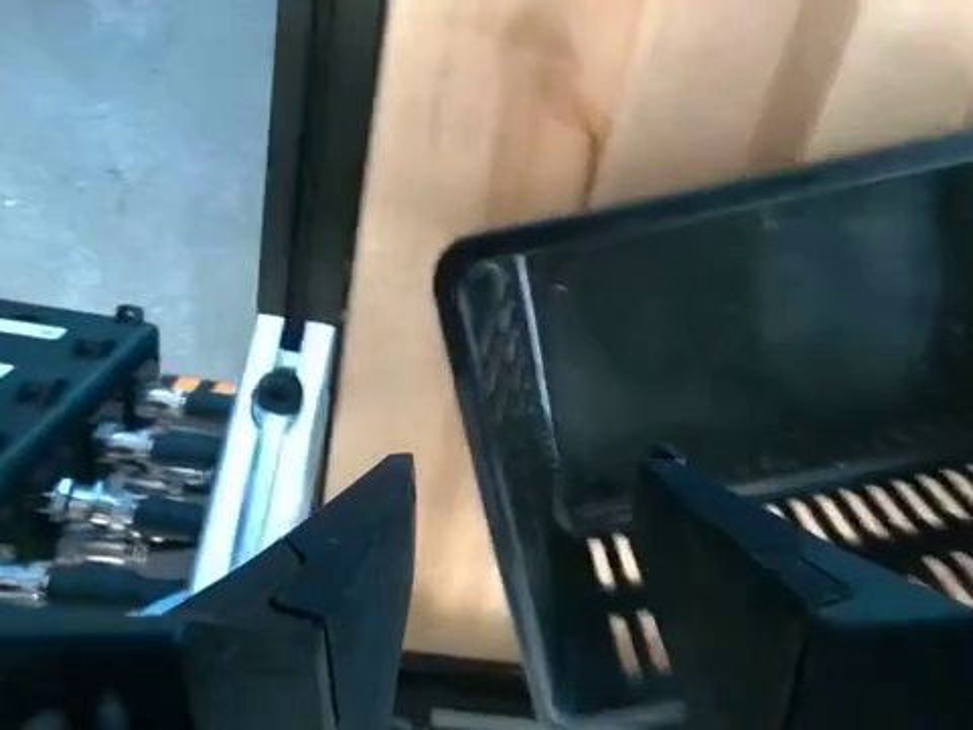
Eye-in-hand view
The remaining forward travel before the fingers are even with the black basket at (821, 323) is 6 cm.
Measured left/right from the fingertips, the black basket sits 8 cm right.
